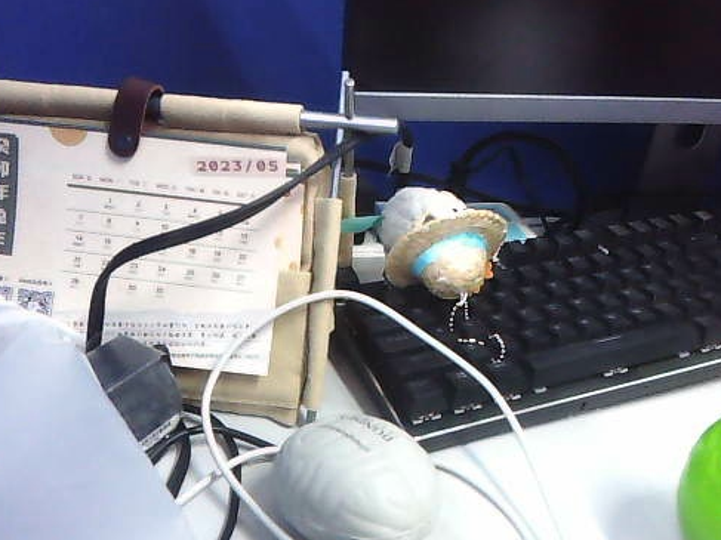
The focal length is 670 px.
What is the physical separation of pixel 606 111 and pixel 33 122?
1.072ft

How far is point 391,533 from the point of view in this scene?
9.80 inches

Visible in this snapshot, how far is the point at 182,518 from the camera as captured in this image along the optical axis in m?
0.217

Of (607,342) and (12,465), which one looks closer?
(12,465)

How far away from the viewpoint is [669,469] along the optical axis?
0.340m

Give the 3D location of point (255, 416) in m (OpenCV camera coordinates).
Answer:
(-0.056, 0.078, 0.353)

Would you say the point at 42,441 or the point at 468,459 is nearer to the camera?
the point at 42,441

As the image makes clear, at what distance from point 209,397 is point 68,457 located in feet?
0.269

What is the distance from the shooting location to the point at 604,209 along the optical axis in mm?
579

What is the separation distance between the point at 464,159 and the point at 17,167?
28.8 centimetres

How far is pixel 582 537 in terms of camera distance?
11.66 inches

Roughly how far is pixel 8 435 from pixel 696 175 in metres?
0.528

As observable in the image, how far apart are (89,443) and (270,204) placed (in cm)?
12.8

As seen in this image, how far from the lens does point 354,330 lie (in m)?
0.386

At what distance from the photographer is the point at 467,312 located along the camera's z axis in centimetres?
38.9

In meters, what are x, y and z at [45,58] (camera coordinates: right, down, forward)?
(-0.224, -0.150, 0.493)

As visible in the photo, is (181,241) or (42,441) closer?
(42,441)

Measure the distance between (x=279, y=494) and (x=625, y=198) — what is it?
0.429 meters

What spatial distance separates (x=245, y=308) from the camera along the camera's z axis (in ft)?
1.116

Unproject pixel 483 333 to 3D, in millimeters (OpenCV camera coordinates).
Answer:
(69, 36, 376)

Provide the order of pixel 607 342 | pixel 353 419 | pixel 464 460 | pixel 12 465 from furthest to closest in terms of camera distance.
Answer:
pixel 607 342 > pixel 464 460 > pixel 353 419 > pixel 12 465

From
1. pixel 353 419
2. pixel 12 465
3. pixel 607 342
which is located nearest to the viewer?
pixel 12 465

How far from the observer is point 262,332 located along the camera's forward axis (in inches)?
13.36
